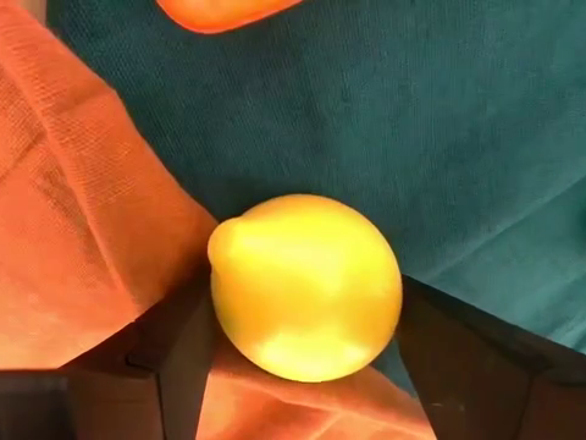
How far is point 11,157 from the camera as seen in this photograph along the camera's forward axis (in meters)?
0.078

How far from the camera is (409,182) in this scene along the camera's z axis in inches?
4.29

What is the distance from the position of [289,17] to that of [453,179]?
6.3 cm

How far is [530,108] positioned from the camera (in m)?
0.105

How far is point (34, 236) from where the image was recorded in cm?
8.9

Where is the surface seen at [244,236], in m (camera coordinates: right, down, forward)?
(-0.011, 0.004, 0.087)

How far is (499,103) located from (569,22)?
0.021 meters

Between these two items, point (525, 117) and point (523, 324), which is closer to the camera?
point (525, 117)

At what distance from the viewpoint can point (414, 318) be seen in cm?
9.4

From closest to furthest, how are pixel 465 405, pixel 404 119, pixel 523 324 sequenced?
1. pixel 465 405
2. pixel 404 119
3. pixel 523 324

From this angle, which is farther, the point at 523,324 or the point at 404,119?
the point at 523,324

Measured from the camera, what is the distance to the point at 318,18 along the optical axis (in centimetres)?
7.9

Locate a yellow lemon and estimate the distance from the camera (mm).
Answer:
(305, 289), 87 mm

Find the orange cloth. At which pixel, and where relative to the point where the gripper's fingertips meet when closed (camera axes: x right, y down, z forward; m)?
(6, 196), offset (-0.064, -0.025, -0.027)

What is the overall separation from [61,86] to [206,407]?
10.5cm

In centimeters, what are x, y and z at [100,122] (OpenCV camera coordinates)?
(-3.9, -2.0, 7.7)

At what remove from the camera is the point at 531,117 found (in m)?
0.107

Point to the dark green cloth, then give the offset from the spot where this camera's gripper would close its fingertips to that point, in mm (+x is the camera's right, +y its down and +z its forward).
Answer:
(421, 109), offset (29, -46, -13)

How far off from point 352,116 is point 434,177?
0.106ft

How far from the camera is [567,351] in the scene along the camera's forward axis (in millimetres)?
70
